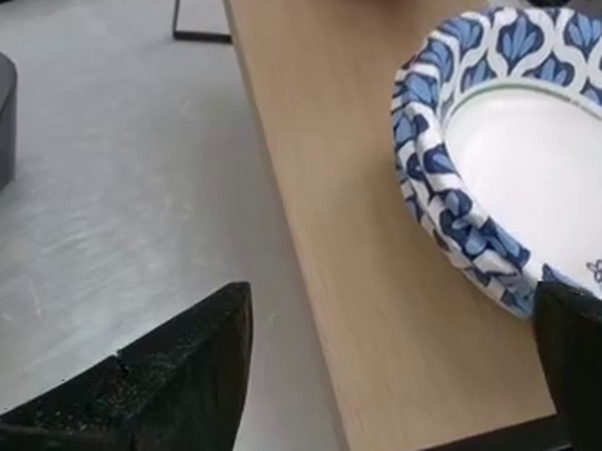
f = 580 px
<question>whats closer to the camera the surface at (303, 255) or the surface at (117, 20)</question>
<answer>surface at (303, 255)</answer>
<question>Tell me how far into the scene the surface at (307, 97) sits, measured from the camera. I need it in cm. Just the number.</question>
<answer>31.1</answer>
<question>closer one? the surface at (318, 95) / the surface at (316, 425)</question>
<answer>surface at (318, 95)</answer>
